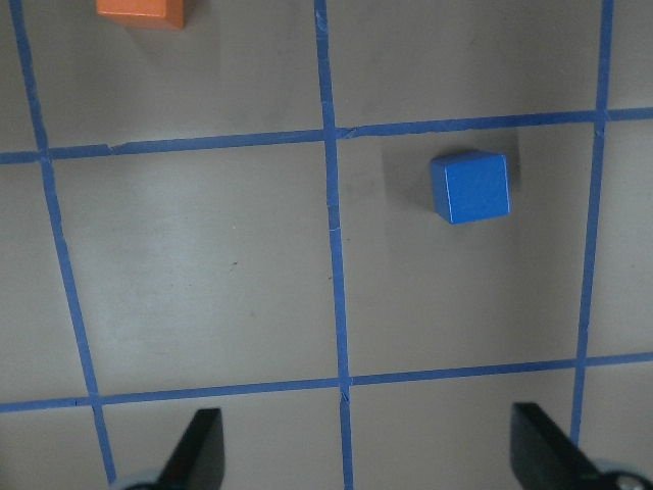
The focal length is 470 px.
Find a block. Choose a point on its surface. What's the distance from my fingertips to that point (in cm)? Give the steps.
Where the fingertips would meet: pixel (363, 416), depth ~ 16.0 cm
Block: pixel (467, 181), depth ~ 37.4 cm
Forward = object depth - fingertip depth = 37.4 - 16.0 = 21.4 cm
Right of the fingertips ~ 9.8 cm
Down from the fingertips ~ -10.8 cm
Distance = sqrt(forward**2 + right**2 + down**2) = sqrt(21.4**2 + 9.8**2 + (-10.8)**2) = 25.9 cm
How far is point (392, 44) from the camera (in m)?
0.394
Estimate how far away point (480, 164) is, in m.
0.372
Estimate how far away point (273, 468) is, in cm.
49.3
